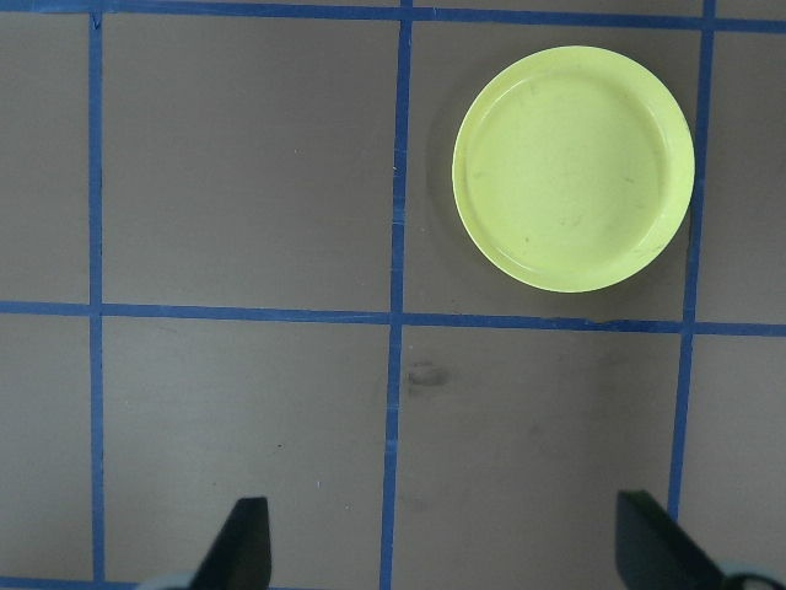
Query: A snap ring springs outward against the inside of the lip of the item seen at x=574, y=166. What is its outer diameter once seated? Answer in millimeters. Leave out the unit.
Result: 172
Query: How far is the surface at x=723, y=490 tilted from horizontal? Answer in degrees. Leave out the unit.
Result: 0
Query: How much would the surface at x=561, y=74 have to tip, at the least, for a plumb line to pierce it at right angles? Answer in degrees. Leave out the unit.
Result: 23
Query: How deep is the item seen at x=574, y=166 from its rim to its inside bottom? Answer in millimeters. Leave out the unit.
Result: 12
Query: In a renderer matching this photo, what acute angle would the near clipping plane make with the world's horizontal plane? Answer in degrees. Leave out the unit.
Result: 6
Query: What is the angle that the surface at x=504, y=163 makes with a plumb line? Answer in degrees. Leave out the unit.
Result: 88
